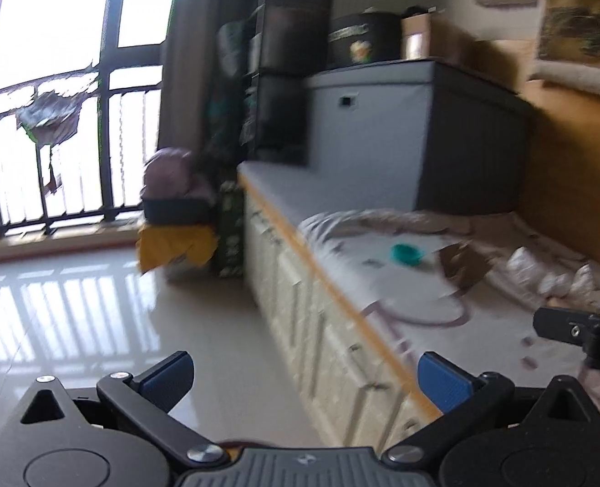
(1) I want to know how far the long low cabinet at pixel (334, 353) is from the camera.
(a) 60 cm
(b) 14 cm
(c) 37 cm
(d) 23 cm
Solution: (a) 60 cm
(2) distance camera the floor at pixel (79, 308)
(a) 73 cm
(b) 123 cm
(c) 43 cm
Solution: (b) 123 cm
(3) At what distance from the camera does the point at (505, 119) appear?
(a) 67 cm
(b) 120 cm
(c) 216 cm
(d) 389 cm
Solution: (a) 67 cm
(4) please estimate depth for the point at (91, 134)
(a) 162 cm
(b) 548 cm
(c) 298 cm
(d) 1008 cm
Solution: (a) 162 cm
(5) When you look at this picture and think about how far things are from the camera, which would you say is nearer, the point at (146, 158) or the point at (549, 411)?
(a) the point at (549, 411)
(b) the point at (146, 158)
Solution: (a) the point at (549, 411)
